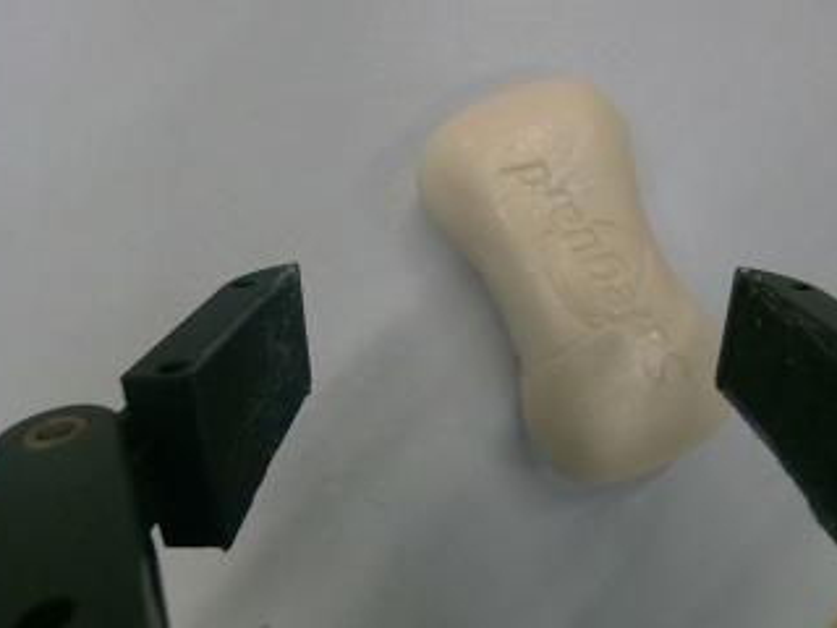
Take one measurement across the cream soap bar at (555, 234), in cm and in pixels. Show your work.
Actual span ≈ 9.4 cm
Endpoints: (493, 95), (660, 467)
Apparent span = √((660 - 493)² + (467 - 95)²) = 408 px
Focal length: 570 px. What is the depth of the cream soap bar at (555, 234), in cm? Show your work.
Depth = focal length · actual span / apparent span = 570 · 9.4 / 408 = 13.1 cm
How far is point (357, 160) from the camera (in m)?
0.153
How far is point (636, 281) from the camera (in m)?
0.125
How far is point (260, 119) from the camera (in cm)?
15.2
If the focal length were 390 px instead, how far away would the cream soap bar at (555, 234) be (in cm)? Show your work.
Depth = focal length · actual span / apparent span = 390 · 9.4 / 408 = 9.0 cm
